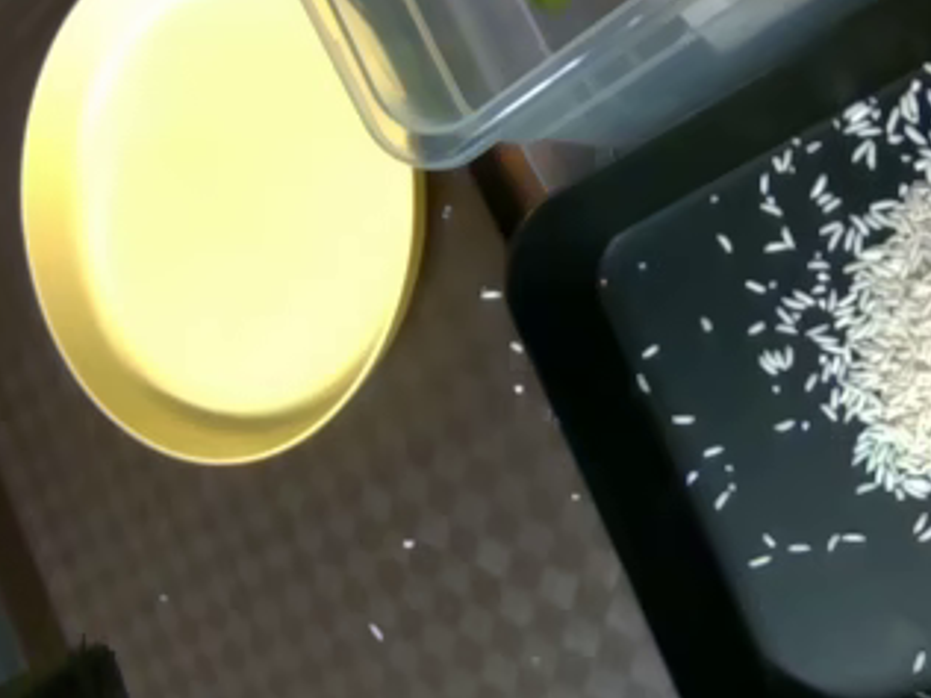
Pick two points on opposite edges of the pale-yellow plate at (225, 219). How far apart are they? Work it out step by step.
Real size ≈ 17.8 cm
Edge pixels: (76, 7), (331, 414)
Apparent size = √((331 - 76)² + (414 - 7)²) = 480 px
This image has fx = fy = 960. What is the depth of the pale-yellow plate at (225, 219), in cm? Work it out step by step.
Distance = focal length · real size / apparent size = 960 · 17.8 / 480 = 35.6 cm
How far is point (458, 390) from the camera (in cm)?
31.8
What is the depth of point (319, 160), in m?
0.33
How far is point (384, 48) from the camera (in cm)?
21.1
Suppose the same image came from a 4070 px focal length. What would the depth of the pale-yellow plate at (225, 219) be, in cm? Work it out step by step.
Distance = focal length · real size / apparent size = 4070 · 17.8 / 480 = 150.9 cm
